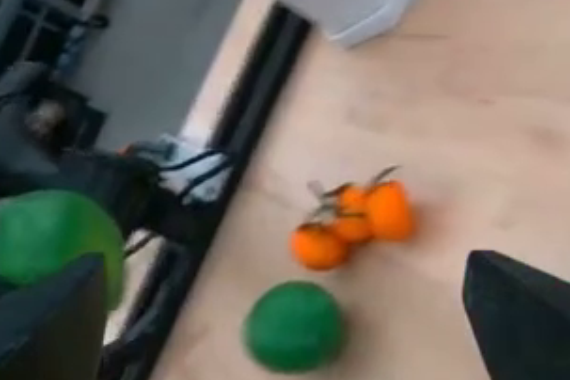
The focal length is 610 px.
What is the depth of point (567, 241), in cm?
36.2
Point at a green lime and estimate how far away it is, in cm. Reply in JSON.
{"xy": [296, 318], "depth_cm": 44.4}
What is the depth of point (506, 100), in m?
0.434
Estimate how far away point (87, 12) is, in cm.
422.0
